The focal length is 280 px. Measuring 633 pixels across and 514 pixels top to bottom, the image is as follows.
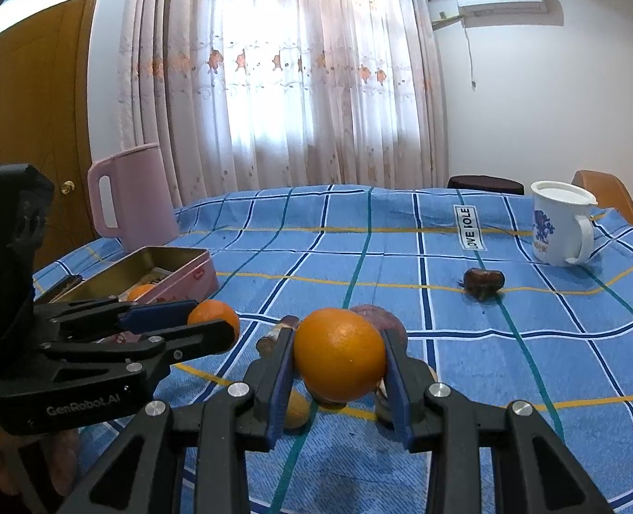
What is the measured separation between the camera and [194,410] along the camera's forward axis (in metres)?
0.07

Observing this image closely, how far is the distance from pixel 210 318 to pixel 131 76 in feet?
3.91

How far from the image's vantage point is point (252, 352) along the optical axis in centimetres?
21.5

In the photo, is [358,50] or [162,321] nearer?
[162,321]

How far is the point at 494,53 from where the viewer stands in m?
1.57

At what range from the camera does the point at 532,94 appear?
1493 millimetres

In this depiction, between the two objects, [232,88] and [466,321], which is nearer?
[466,321]

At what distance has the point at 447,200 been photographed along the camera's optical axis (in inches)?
16.12

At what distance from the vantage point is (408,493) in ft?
0.32

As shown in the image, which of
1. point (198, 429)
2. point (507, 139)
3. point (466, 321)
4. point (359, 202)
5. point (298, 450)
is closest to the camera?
point (198, 429)

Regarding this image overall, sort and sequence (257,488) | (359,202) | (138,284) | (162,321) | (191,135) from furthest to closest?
(191,135) > (359,202) > (138,284) > (162,321) > (257,488)

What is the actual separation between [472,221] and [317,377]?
0.38m

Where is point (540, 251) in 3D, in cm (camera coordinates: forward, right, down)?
(29.0, 29.7, -0.8)

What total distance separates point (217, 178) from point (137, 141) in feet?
1.34

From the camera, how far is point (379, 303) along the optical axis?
0.849 ft

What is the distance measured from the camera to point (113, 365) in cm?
8.5

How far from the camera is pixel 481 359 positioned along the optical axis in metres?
0.17

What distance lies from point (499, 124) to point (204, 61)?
7.291 feet

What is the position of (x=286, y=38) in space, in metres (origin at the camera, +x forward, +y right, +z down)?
(1.169, -0.182, -1.155)

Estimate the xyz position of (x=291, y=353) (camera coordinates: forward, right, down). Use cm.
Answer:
(10.6, -1.0, 3.8)

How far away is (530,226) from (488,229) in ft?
0.25

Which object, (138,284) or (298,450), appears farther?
(138,284)

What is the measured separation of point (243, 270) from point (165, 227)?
0.981ft
